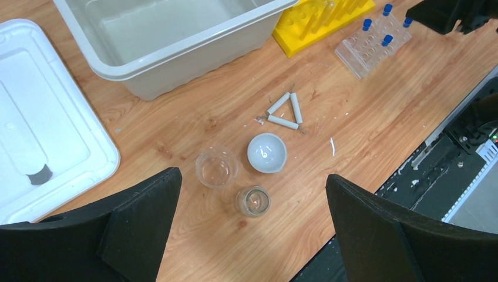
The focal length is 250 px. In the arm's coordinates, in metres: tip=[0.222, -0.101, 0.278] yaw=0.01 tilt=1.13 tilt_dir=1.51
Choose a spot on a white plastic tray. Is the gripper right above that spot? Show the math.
White plastic tray: pixel (54, 136)
Going straight down, the gripper lands at: (230, 196)
Gap right in the image ≈ -0.271 m
Gap up in the image ≈ 0.082 m
Image right, in the arm's axes = (cos(yaw), sin(yaw)) = (cos(0.01), sin(0.01)) = (1.000, 0.010)
Image up, in the arm's axes = (-sin(yaw), cos(yaw)) = (-0.010, 1.000)
Move = gap right × image right + gap up × image up = -0.271 × (1.000, 0.010) + 0.082 × (-0.010, 1.000) = (-0.272, 0.079) m
Goal = tip + move = (0.222, -0.101) + (-0.272, 0.079) = (-0.050, -0.022) m
Length of the move = √((-0.272)² + 0.079²) = 0.283 m
Lined up (within 0.02 m)? 0.283 ≥ 0.02, so no
